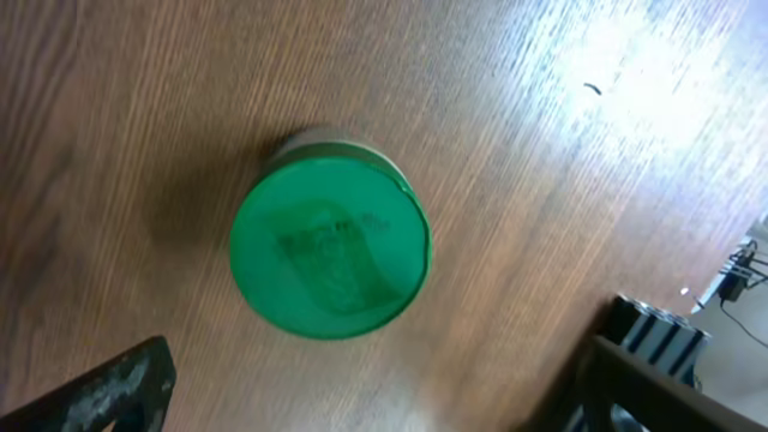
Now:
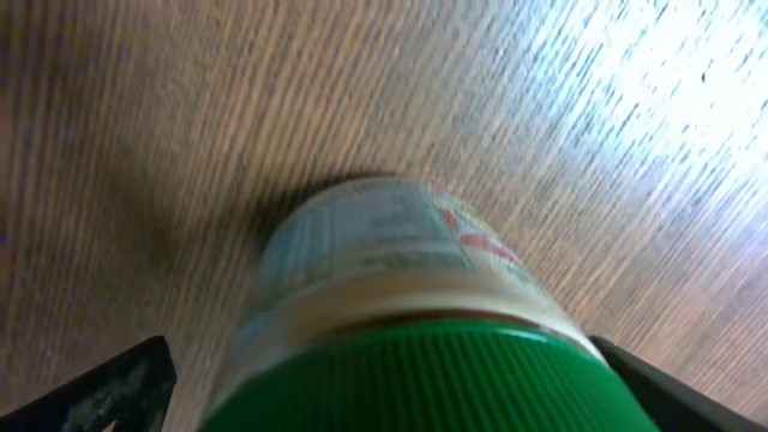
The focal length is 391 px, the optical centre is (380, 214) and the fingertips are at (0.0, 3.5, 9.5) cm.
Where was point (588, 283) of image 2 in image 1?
[453, 193]
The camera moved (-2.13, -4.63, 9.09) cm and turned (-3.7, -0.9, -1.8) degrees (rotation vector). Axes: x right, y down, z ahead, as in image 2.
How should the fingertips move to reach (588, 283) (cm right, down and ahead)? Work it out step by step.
Match in image 1: (453, 193)
Lens distortion: small
Without the rotation = (453, 193) rotated by (3.7, 0.9, 1.8) degrees = (461, 170)
Shift in x = 461 − 588 = -127 px
Pixels from centre = 461 − 380 = 81 px
Depth = (focal length × move right − pixels from centre × move ahead) ÷ shift = (391 × (-2.13) − 81 × 9.09) ÷ (-127) = (-832.83 − 736.29) ÷ (-127) = -1569.12 ÷ (-127) = 12.4 cm
Right of the camera = (x − centre x) × depth ÷ focal length = (588 − 380) × 12.4 ÷ 391 = 6.6 cm
Down from the camera = (y − centre y) × depth ÷ focal length = (283 − 214) × 12.4 ÷ 391 = 2.2 cm
Offset = (right, down, depth) − fingertips = (6.6, 2.2, 12.4) − (0.0, 3.5, 9.5) = (6.6, -1.3, 2.9) cm
Between the fingers? no
